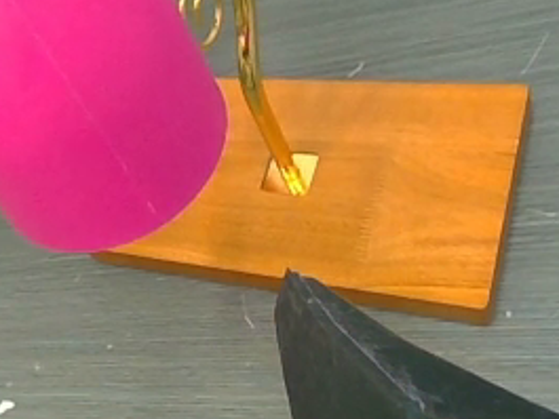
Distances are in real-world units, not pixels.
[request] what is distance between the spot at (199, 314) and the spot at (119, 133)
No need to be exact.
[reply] ~23 centimeters
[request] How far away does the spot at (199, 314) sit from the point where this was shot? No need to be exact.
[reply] ~43 centimeters
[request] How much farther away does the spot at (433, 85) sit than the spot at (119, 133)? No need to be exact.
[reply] ~23 centimeters
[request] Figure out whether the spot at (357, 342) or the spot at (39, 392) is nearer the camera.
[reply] The spot at (357, 342)
